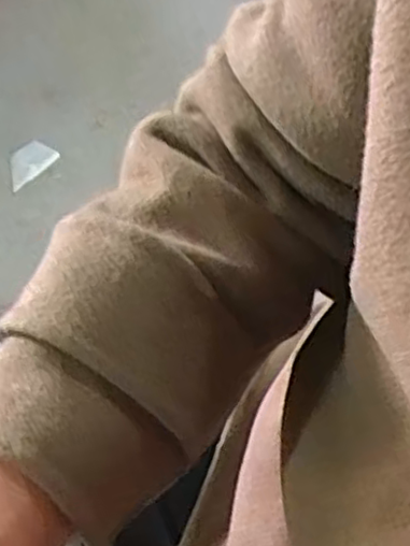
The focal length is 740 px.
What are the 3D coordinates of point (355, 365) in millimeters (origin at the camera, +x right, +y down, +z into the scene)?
(59, 37, 290)

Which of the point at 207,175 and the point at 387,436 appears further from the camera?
the point at 207,175

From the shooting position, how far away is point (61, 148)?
1472 millimetres

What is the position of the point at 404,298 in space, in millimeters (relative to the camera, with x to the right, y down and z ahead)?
(53, 7, 200)

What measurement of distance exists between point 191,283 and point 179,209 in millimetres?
36

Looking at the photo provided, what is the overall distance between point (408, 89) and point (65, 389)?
0.131 m

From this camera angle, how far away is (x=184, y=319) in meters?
0.263

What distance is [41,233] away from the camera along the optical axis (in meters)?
1.292

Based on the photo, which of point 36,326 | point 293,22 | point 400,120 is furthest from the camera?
point 293,22

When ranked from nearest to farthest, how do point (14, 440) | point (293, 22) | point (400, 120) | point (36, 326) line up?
1. point (400, 120)
2. point (14, 440)
3. point (36, 326)
4. point (293, 22)

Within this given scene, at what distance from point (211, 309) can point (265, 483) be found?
0.418 ft

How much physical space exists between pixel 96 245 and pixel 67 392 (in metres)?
0.056

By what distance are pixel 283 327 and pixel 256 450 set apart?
3.75 inches

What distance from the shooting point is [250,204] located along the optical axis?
29.4 cm

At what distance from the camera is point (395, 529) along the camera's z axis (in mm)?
230

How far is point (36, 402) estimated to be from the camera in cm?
22.7

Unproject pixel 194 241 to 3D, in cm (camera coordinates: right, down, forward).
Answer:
(-0.4, -1.1, 28.4)

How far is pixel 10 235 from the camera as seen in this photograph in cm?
128.7

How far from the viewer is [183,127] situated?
30.8cm

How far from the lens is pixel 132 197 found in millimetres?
303

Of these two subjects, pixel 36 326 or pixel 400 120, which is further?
pixel 36 326

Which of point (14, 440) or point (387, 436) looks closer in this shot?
point (14, 440)

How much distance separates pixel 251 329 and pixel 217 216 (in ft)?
0.151
